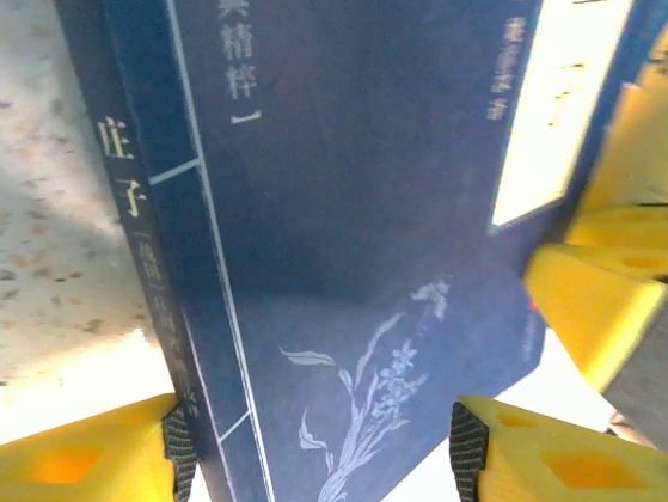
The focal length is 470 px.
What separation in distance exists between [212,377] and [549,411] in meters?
0.236

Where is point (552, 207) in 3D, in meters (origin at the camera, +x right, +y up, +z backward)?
(0.066, 0.013, -0.141)

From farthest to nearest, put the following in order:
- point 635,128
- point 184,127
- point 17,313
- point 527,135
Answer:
1. point 635,128
2. point 527,135
3. point 17,313
4. point 184,127

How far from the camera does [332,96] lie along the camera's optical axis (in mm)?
76

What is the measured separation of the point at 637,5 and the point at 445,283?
8.7 cm

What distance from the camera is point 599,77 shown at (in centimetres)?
12.5

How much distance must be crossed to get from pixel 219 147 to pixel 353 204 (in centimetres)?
3.1

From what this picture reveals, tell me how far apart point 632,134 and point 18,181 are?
0.559 ft

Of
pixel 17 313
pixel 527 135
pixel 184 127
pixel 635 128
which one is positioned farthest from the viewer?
pixel 635 128

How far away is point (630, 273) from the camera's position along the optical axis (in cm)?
11.8

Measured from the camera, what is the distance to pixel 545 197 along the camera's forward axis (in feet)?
0.445

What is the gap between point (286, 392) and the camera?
0.311 feet

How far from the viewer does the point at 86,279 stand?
0.089 meters

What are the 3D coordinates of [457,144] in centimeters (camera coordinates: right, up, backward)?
(2.7, 2.3, -10.1)

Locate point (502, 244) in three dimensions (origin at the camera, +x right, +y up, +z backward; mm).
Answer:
(47, 2, -131)

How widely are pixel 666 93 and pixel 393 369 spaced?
12.8cm

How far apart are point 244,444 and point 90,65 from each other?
7.2 centimetres

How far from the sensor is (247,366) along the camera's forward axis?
8.5cm

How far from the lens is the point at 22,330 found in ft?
0.284

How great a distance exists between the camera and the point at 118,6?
5.2 cm

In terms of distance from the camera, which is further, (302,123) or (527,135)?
(527,135)

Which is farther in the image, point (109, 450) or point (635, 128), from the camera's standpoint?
point (635, 128)

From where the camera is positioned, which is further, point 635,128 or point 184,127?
point 635,128
